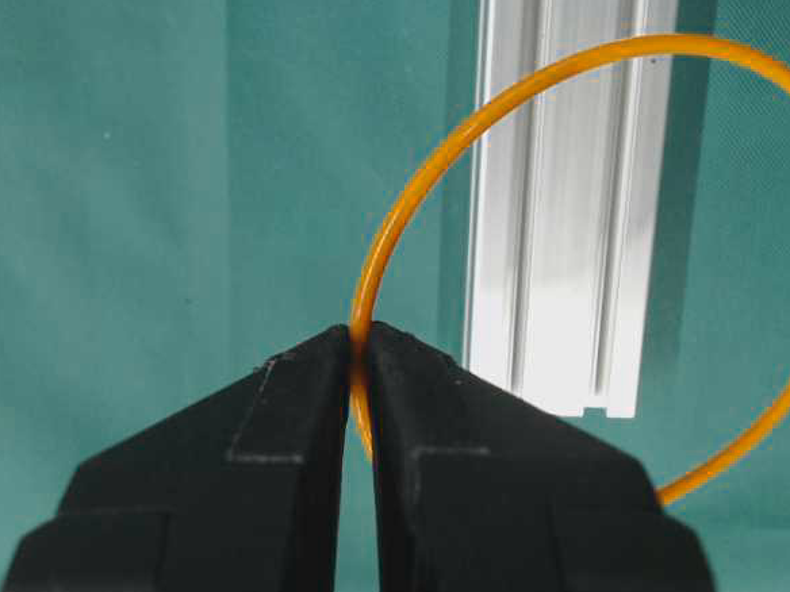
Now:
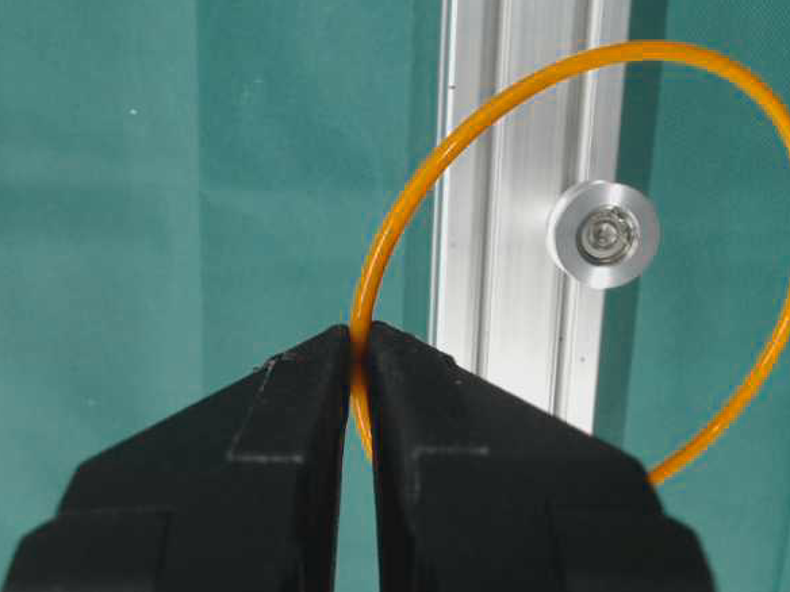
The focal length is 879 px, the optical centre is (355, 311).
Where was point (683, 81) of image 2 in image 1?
out of view
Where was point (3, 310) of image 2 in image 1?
out of view
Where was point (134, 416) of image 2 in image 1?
[129, 129]
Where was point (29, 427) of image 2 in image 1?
[12, 140]
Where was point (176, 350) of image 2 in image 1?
[175, 47]
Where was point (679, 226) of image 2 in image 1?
out of view
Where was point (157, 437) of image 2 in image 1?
on the gripper
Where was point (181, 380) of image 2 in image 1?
[181, 85]
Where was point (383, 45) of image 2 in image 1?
out of view
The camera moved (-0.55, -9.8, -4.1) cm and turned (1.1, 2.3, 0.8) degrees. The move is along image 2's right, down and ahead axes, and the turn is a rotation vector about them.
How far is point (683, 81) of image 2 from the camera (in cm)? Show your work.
In image 1: out of view, so can't triangulate
Estimated depth ≈ 31.8 cm
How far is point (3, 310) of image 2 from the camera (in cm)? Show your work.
In image 1: out of view, so can't triangulate
Estimated depth ≈ 33.1 cm
